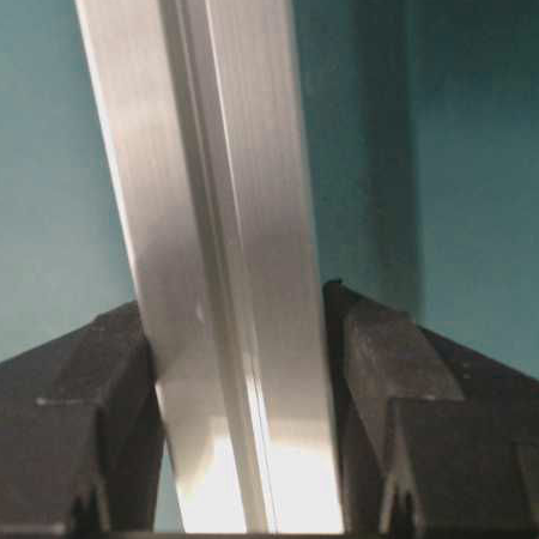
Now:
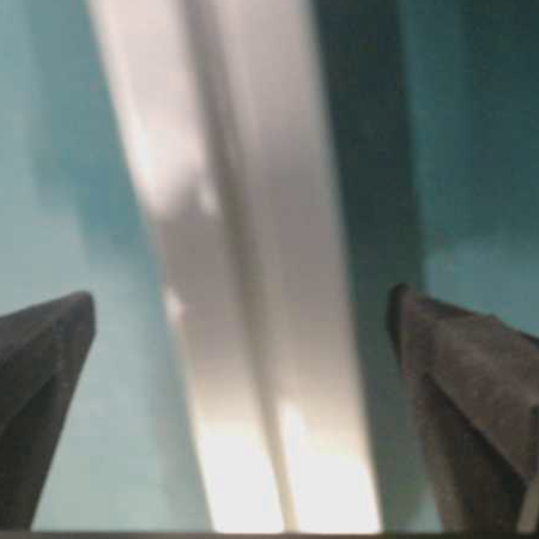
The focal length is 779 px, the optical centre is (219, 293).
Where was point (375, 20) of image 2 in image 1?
out of view
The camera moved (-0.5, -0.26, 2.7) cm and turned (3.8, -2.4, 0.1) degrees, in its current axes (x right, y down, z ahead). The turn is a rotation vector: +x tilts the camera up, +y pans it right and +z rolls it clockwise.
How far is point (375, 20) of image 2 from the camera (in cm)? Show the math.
Match in image 1: out of view, so can't triangulate
Depth by eye ≈ 15.7 cm
